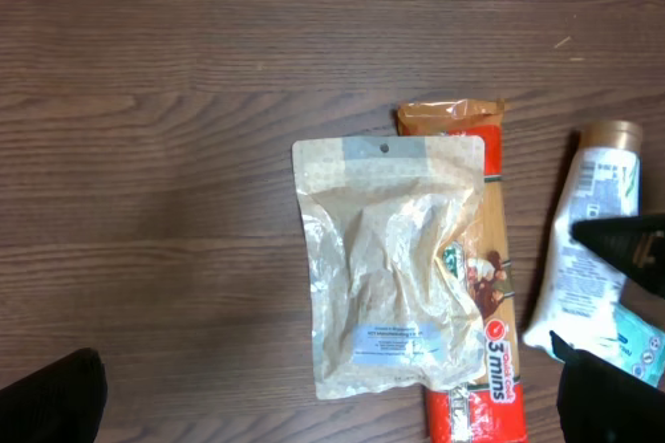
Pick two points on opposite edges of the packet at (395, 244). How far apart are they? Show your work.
True size ≈ 21.3 cm
Opposite edges: (386, 139), (407, 385)
Apparent size = √((407 − 386)² + (385 − 139)²) = 247 px
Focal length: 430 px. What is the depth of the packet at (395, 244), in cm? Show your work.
Distance = focal length × true size ÷ apparent size = 430 × 21.3 ÷ 247 = 37.1 cm
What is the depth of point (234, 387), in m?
0.382
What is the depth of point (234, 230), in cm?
37.6
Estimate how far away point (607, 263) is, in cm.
37.5
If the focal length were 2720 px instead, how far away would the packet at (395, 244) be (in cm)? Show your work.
Distance = focal length × true size ÷ apparent size = 2720 × 21.3 ÷ 247 = 234.6 cm
